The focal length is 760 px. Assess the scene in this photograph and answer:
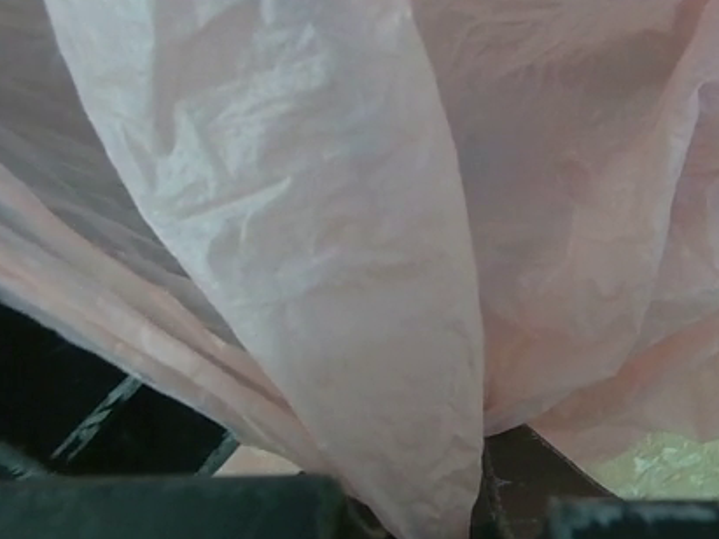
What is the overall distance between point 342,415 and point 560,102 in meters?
0.085

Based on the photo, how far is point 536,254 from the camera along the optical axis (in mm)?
128

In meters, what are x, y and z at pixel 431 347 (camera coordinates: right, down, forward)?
(0.008, 0.009, 0.087)

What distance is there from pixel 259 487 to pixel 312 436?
0.183 ft

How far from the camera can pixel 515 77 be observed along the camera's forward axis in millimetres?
145

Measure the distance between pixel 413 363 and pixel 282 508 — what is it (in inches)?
2.12

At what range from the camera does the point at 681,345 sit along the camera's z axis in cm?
13.7

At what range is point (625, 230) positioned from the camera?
0.126 metres

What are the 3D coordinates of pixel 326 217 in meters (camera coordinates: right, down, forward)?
(-0.004, -0.006, 0.090)

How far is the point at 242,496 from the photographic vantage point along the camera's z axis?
0.034 m

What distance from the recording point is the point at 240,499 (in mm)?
34

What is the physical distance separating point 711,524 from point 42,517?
2.9cm

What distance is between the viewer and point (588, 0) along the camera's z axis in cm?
14.7

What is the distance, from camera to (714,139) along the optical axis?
0.134 metres
